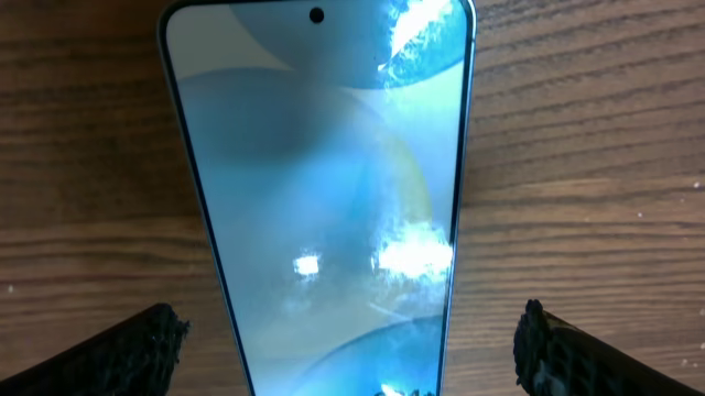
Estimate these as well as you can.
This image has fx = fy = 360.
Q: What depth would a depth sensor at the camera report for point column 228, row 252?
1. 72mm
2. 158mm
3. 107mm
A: 3.
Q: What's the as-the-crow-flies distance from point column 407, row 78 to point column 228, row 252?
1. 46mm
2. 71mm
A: 2.
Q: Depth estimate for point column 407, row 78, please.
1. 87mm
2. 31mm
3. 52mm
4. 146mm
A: 1.
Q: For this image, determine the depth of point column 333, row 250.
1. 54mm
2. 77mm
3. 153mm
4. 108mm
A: 4.
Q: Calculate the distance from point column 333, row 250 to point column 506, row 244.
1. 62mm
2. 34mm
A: 1.
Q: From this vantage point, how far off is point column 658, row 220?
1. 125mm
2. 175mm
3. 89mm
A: 1.
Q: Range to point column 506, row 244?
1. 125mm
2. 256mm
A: 1.
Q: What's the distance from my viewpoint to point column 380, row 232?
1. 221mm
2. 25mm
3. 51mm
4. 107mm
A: 4.
